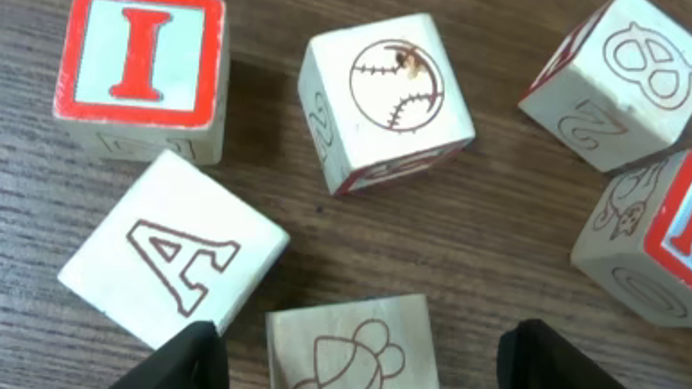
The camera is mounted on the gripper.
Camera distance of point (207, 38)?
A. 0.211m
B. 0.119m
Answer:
B. 0.119m
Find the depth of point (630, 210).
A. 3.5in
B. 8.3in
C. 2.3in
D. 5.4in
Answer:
D. 5.4in
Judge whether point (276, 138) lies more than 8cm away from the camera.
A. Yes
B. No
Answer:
A. Yes
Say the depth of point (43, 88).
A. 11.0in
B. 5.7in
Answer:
B. 5.7in
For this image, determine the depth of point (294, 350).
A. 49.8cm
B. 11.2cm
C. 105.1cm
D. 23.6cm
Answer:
B. 11.2cm
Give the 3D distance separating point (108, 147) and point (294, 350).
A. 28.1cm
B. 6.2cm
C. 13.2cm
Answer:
B. 6.2cm
